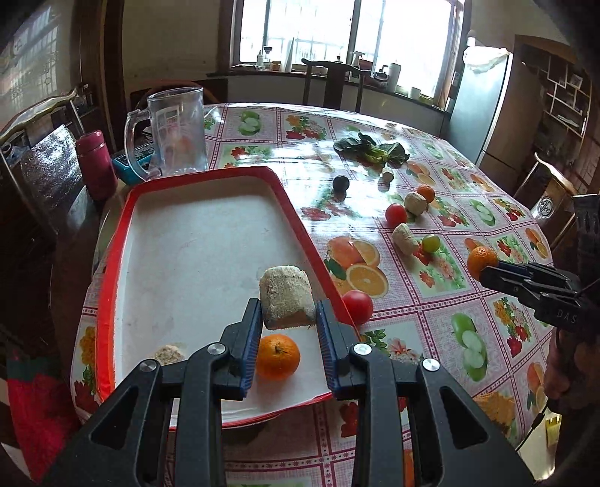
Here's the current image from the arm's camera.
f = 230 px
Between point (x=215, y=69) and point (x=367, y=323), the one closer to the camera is point (x=367, y=323).
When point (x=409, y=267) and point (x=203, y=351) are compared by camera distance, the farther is point (x=409, y=267).
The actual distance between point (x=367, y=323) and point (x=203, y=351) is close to 16.9 cm.
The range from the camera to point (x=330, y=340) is 8.7 cm.
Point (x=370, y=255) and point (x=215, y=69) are 168.6 cm apart.
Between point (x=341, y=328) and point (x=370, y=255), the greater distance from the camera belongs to point (x=370, y=255).
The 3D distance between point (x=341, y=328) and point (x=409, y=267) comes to 20.6 cm.
